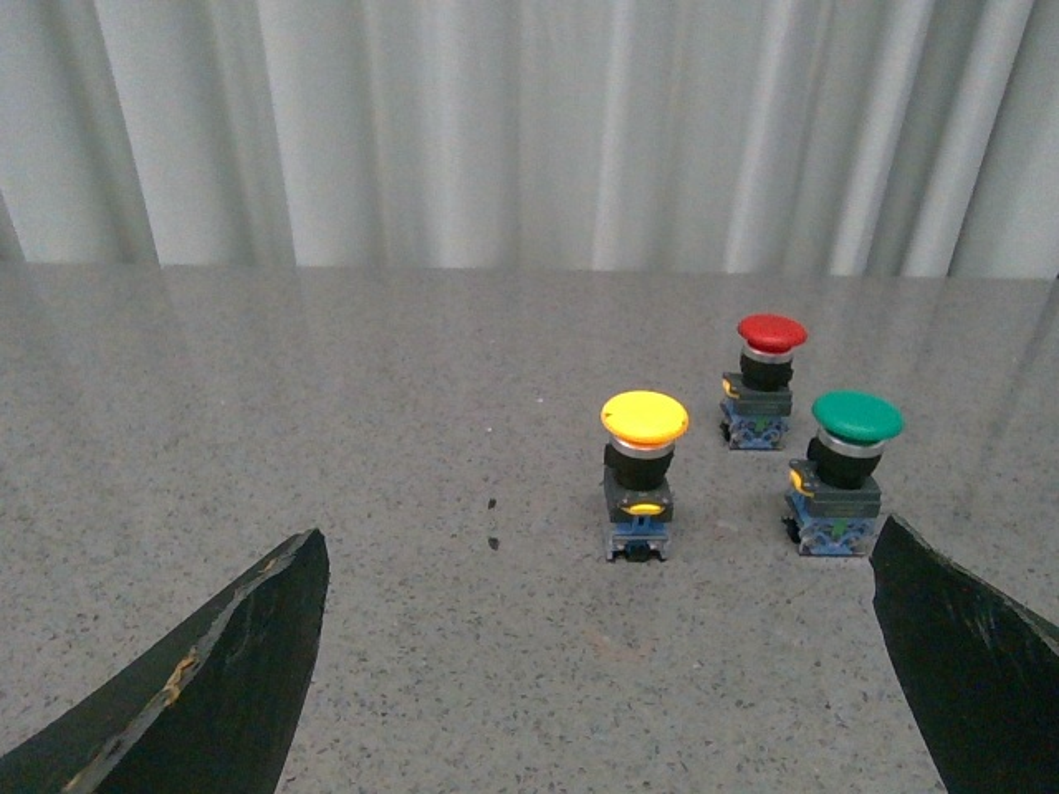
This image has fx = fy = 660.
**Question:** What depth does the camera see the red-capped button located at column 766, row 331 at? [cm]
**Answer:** roughly 37.7 cm

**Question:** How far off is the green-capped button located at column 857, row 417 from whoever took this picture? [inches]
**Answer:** roughly 11.6 in

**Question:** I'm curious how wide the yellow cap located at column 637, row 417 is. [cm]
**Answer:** roughly 3.8 cm

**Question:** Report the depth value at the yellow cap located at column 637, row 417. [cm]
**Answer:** roughly 29.1 cm

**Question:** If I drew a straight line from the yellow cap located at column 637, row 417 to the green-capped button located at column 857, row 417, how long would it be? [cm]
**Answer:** roughly 10.0 cm

